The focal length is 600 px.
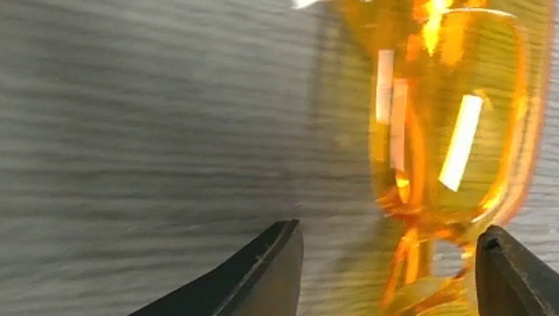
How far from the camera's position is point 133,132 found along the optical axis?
13.1 centimetres

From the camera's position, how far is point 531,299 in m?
0.088

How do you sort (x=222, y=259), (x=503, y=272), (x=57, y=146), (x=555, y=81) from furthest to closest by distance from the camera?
(x=555, y=81), (x=222, y=259), (x=57, y=146), (x=503, y=272)

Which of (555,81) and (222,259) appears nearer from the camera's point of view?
(222,259)

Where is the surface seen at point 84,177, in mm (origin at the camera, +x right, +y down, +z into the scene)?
(-38, 4, 130)

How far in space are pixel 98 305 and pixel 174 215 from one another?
25mm

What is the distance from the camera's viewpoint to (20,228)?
0.128 meters

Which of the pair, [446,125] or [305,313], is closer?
[446,125]

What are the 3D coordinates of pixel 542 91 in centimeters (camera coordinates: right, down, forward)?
(6.9, -1.8, 14.9)

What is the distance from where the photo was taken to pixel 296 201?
154 mm

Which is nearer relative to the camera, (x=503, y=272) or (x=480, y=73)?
(x=503, y=272)

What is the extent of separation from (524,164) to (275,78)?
69mm

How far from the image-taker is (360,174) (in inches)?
6.34

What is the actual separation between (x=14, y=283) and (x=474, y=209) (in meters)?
0.102

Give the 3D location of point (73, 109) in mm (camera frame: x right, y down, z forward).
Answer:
(-38, -9, 125)

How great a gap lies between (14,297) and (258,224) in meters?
0.053

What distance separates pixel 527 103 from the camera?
0.144m

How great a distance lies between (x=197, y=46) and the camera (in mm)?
131

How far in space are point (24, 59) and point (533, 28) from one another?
11.0 cm

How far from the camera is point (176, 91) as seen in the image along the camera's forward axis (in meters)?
0.132

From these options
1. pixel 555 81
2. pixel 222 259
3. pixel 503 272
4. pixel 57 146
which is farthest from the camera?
pixel 555 81

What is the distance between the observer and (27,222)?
5.04 inches
